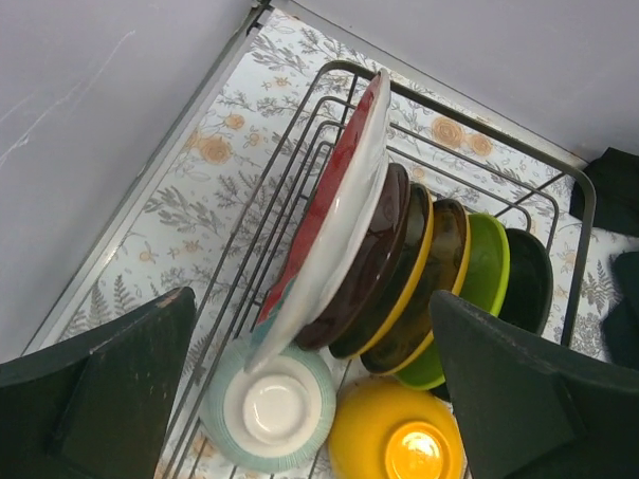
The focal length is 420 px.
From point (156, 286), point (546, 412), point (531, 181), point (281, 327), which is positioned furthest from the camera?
point (531, 181)

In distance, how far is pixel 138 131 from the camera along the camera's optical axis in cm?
37.2

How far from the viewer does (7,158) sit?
0.806ft

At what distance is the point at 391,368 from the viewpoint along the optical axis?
0.29 m

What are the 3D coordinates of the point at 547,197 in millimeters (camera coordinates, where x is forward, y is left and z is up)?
(436, -240, 44)

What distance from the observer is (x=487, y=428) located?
99 millimetres

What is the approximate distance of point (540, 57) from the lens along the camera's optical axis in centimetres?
42.4

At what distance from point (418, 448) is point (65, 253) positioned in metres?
0.32

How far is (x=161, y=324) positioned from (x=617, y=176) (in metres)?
0.50

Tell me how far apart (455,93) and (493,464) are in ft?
1.56

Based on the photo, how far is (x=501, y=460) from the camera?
0.09m

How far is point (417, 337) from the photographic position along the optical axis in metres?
0.27

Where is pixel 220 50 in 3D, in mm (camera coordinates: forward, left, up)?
(462, 110, 210)

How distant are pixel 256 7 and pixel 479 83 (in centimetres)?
27.5

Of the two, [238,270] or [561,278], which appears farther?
[561,278]

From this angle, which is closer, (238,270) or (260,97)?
(238,270)

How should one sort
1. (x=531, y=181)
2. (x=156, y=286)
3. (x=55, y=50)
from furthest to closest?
1. (x=531, y=181)
2. (x=156, y=286)
3. (x=55, y=50)

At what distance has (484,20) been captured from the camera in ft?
1.36

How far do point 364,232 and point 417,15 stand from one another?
332mm

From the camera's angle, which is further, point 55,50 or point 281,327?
point 55,50

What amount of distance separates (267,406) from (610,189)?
1.397ft

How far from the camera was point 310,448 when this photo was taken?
0.30 m

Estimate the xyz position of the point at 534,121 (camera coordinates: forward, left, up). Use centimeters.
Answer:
(49.6, -25.7, 14.1)
